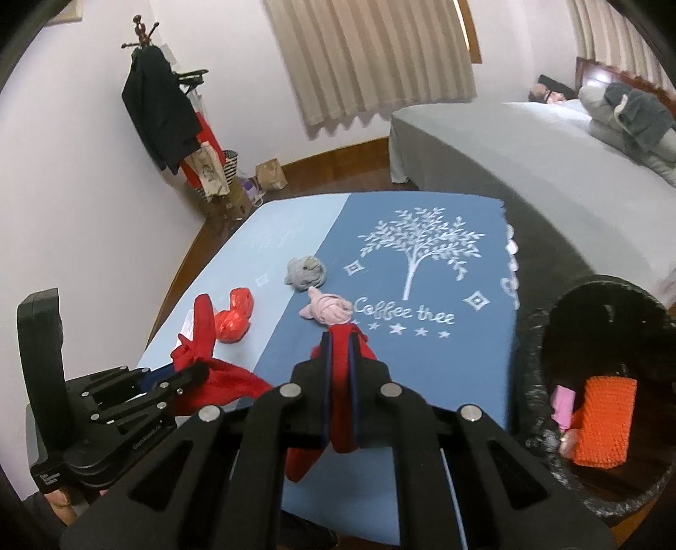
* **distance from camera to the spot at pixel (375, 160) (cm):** 212.0
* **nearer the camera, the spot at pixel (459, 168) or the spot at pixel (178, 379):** spot at pixel (178, 379)
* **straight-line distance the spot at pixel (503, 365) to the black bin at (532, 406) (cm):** 7.0
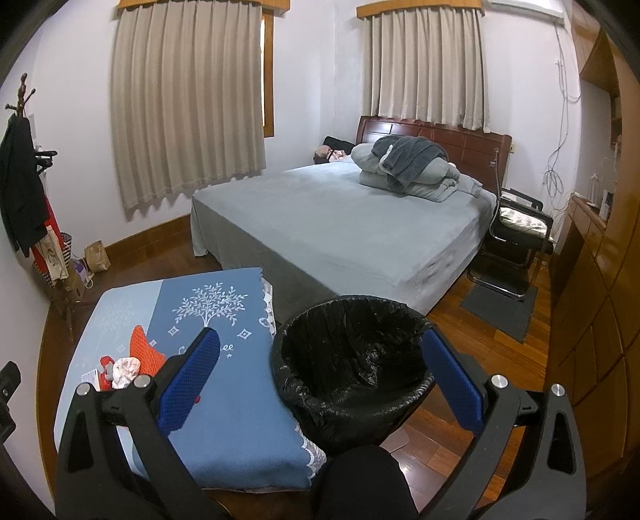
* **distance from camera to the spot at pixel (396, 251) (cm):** 90.9
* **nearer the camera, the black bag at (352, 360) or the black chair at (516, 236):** black bag
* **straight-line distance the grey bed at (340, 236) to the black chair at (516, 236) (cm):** 116.8
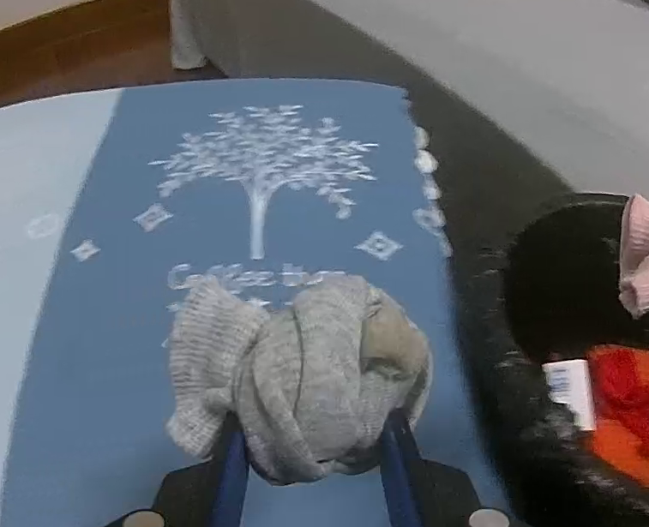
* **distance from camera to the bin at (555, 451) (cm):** 26.2
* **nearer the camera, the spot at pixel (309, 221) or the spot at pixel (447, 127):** spot at pixel (309, 221)
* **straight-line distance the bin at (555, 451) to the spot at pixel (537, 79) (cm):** 63.2
